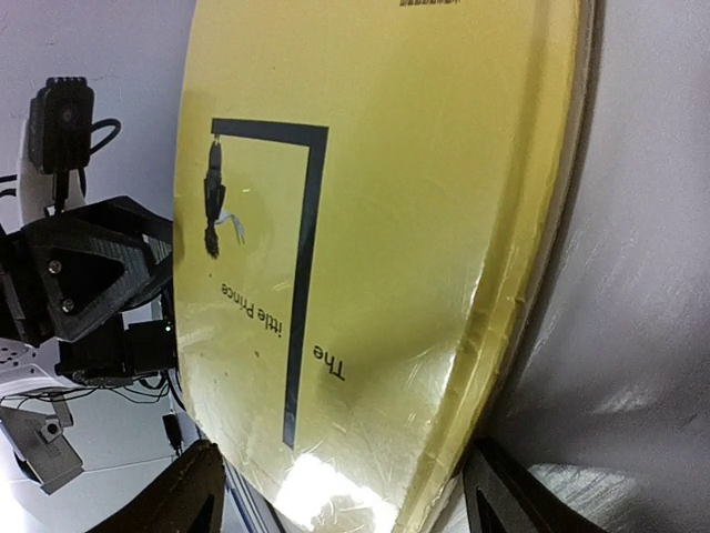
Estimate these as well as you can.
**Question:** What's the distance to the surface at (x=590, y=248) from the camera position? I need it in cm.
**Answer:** 6.7

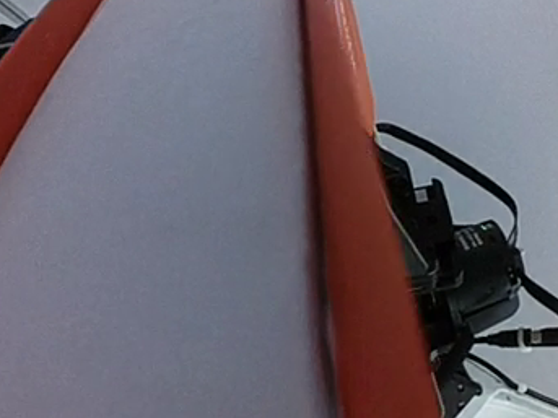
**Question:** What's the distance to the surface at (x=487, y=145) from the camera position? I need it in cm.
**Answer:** 76.1

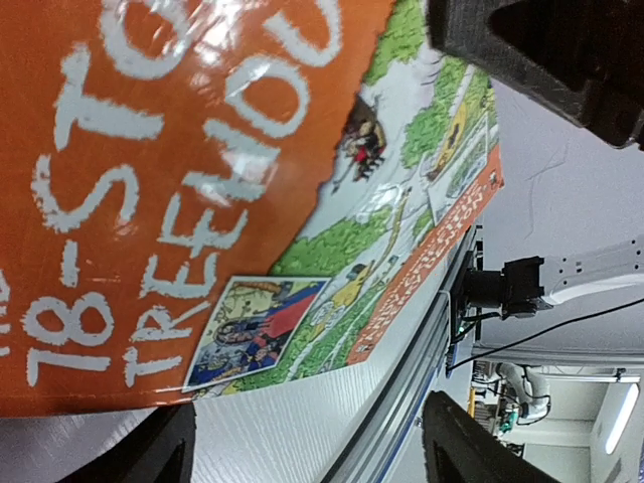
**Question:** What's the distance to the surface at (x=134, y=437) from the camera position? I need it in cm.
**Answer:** 6.3

